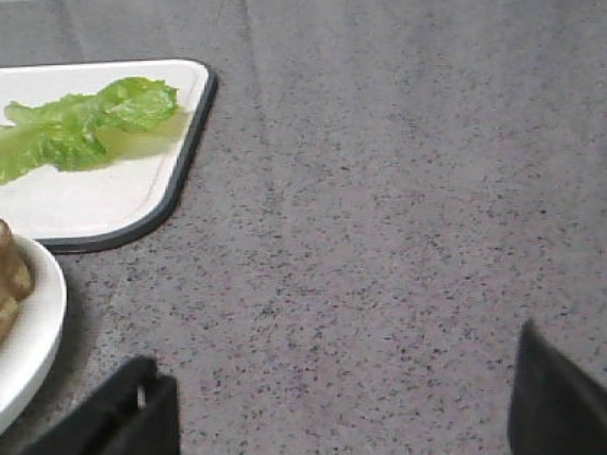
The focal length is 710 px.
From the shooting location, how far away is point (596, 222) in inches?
15.45

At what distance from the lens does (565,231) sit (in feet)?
1.27

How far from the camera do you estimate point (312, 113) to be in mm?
518

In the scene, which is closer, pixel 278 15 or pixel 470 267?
pixel 470 267

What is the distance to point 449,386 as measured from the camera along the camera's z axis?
0.31m

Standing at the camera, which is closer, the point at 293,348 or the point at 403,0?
the point at 293,348

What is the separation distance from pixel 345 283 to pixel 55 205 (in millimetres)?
194

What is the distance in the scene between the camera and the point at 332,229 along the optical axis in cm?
40.9

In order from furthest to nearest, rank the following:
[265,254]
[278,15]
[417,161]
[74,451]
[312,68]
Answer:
1. [278,15]
2. [312,68]
3. [417,161]
4. [265,254]
5. [74,451]

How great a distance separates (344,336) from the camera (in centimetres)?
34.3

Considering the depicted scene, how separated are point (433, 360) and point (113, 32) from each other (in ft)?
1.59

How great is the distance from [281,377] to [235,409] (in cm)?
2.5

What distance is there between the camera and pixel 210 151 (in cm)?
49.2

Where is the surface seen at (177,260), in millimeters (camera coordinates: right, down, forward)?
(-70, 18, 401)

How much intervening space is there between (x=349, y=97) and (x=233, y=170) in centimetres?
11.9

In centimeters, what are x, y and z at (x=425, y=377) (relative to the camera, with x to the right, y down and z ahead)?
(5.4, 6.7, 31.9)

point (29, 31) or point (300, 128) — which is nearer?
point (300, 128)

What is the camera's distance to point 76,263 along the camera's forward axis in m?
0.41

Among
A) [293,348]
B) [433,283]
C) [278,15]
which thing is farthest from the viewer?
[278,15]

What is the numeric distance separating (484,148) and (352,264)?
13.9 cm

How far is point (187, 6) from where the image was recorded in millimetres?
713

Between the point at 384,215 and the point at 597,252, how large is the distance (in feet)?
0.38

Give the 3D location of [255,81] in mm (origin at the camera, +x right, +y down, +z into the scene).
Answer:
(-38, -117, 569)
